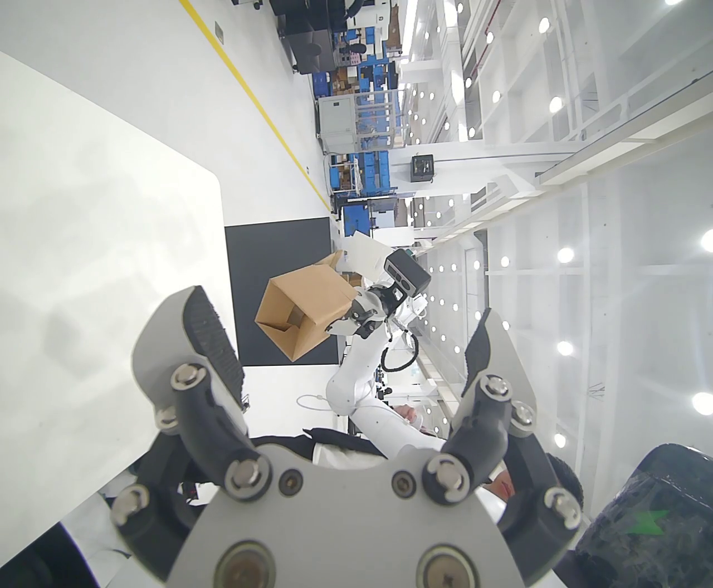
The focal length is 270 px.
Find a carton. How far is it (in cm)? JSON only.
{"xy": [303, 300], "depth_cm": 31.0}
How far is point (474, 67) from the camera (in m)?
5.17
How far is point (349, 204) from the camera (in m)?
6.56
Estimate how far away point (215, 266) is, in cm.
71.1
